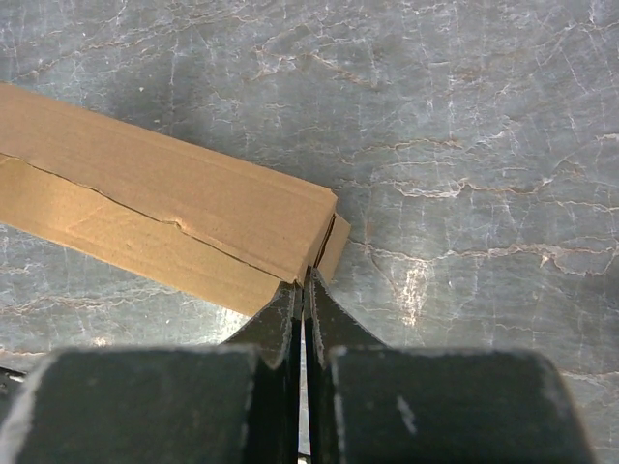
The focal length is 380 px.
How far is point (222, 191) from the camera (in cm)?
15.6
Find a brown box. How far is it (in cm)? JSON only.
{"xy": [207, 222], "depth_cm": 15.1}
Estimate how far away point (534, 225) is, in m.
0.221
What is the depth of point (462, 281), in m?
0.227
